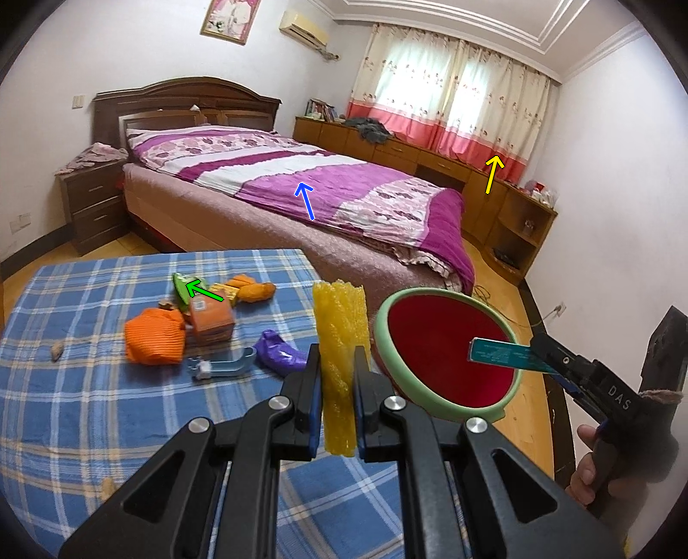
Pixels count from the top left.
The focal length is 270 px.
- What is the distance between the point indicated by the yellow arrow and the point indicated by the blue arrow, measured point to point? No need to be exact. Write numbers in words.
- Two hundred seventy-eight centimetres.
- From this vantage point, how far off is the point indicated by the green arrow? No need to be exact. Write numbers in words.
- Thirty-one centimetres.
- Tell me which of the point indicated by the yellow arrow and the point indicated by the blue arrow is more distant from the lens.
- The point indicated by the yellow arrow.
